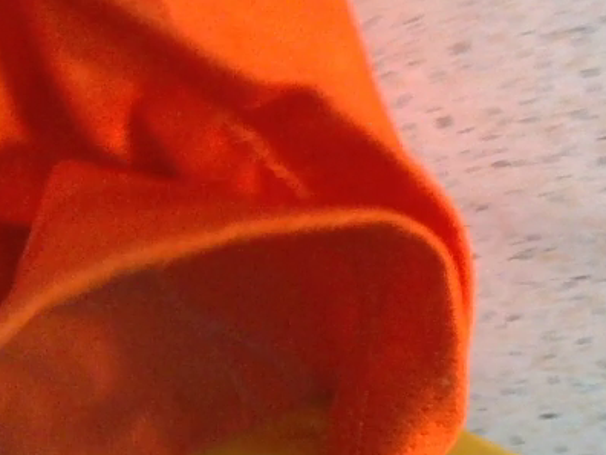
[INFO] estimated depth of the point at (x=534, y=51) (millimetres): 178
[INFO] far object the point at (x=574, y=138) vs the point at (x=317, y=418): point at (x=574, y=138)
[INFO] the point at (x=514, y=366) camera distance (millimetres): 195
